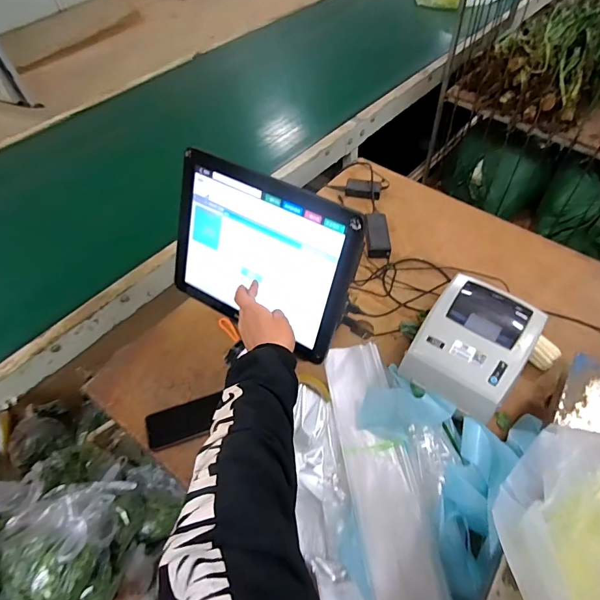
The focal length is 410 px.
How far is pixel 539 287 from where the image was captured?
939 millimetres

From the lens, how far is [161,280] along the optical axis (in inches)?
40.69

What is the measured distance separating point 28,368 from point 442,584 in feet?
2.916

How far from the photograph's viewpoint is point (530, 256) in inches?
38.29

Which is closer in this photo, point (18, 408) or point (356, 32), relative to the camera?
point (18, 408)

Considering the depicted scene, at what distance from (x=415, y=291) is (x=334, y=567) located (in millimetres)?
574

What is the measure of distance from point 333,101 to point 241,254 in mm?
1955

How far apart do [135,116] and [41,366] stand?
3.942ft

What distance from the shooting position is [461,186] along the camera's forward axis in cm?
182.0

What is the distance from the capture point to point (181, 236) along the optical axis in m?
0.785

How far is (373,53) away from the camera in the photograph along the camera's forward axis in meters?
2.200

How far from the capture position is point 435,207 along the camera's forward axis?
1.080 metres

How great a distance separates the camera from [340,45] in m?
2.208

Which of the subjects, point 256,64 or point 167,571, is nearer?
point 167,571

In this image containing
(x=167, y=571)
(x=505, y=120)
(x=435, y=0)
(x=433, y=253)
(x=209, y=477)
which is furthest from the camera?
(x=435, y=0)

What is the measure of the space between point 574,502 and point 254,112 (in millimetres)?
2173

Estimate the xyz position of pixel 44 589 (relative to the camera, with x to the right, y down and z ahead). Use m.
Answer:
(-0.459, 0.526, 0.743)

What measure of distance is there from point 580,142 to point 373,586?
1.493 metres

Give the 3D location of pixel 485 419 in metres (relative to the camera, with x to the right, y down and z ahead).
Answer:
(0.316, 0.205, 0.662)

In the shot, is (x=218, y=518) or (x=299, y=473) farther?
(x=299, y=473)

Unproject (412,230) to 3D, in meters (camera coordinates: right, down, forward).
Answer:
(0.295, -0.178, 1.057)

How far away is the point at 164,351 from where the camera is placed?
0.883 metres

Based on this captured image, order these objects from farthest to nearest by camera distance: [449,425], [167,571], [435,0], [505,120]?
1. [435,0]
2. [505,120]
3. [449,425]
4. [167,571]
